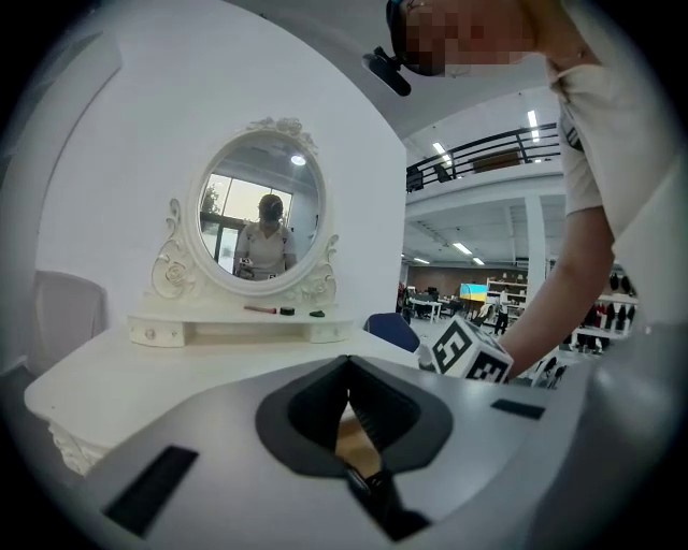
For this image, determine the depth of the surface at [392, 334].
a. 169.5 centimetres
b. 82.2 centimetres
b.
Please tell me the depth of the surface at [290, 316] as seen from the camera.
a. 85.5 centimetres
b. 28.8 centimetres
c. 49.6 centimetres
c.
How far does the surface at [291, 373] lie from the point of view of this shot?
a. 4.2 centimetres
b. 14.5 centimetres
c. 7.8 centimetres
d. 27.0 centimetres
c.
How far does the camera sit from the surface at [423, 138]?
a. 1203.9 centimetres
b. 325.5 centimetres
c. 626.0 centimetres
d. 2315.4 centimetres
b.
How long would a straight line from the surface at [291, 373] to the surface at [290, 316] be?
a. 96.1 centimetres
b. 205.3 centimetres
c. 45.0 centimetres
c.
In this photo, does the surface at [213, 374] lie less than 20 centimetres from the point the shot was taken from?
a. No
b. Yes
a.
